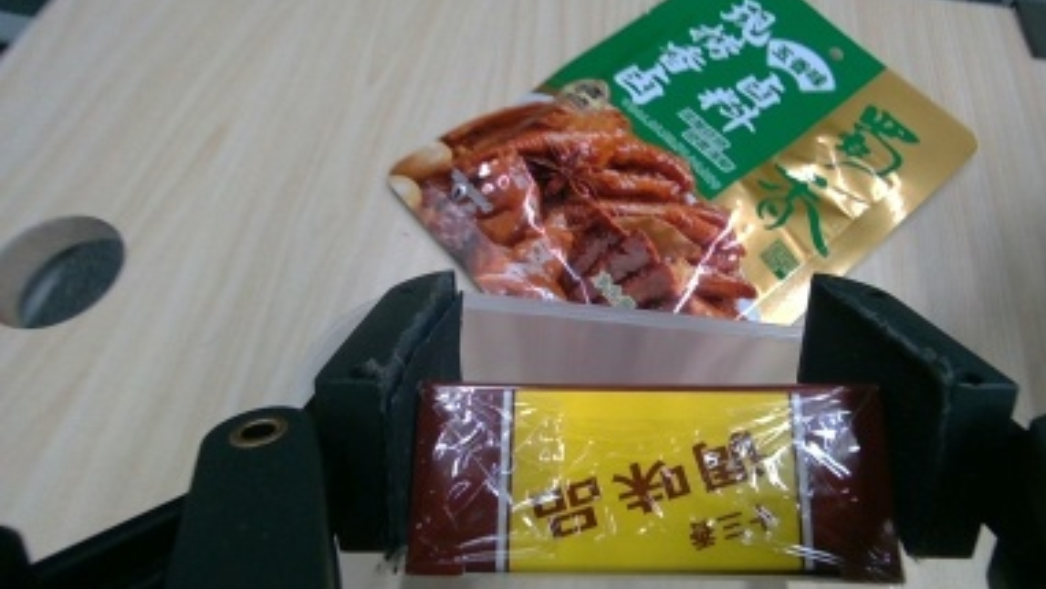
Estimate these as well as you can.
required jaw opening for the packet at (579, 478) (millimetres) ... 22
the packet at (579, 478) size along longest axis (millimetres) ... 59
